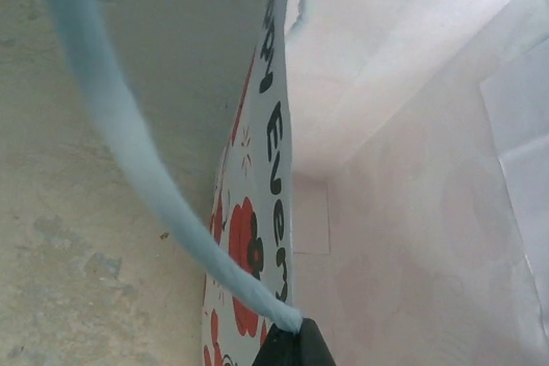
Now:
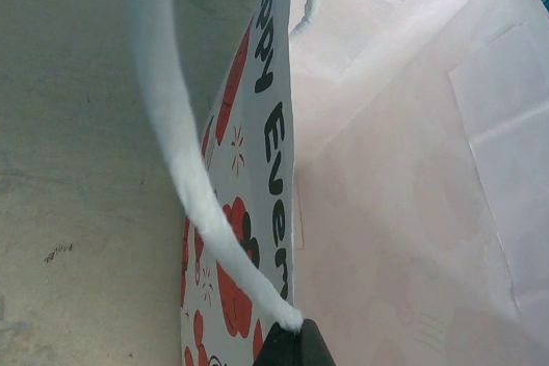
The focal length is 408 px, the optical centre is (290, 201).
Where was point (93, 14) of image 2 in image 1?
[246, 34]
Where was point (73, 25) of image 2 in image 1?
[228, 40]
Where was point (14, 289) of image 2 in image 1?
[130, 255]
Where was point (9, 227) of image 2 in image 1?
[140, 200]
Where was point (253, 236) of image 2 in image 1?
moved
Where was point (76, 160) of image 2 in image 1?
[205, 156]
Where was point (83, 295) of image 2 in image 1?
[184, 277]
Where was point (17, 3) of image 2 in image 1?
[189, 15]
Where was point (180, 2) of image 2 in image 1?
hidden
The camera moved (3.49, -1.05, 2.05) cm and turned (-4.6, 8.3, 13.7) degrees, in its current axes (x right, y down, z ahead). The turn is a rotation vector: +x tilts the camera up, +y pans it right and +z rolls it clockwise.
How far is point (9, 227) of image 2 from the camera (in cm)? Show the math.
Same point in image 1: (140, 200)
Lens distortion: small
Corrected for the turn = (140, 200) rotated by (4.6, -8.3, -13.7) degrees = (70, 212)
Parallax in x = 70 - 9 = 61 px
Pixels from centre = 70 - 290 = -220 px
Depth = (focal length · move right - pixels from centre · move ahead) / parallax = (408 · 3.49 - (-220) · 2.05) / 61 = (1423.92 - (-451)) / 61 = 1874.92 / 61 = 30.7 cm
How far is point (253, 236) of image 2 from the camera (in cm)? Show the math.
Same point in image 1: it moved, so can't triangulate
Estimated depth ≈ 12.8 cm
